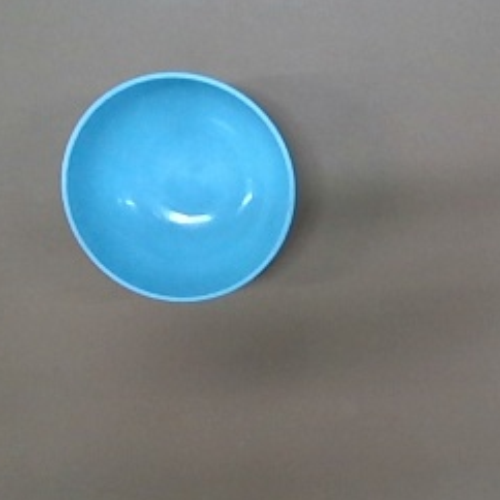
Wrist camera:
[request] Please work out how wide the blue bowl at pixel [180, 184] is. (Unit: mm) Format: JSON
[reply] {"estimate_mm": 134}
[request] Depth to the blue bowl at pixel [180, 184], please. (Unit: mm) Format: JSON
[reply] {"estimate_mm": 499}
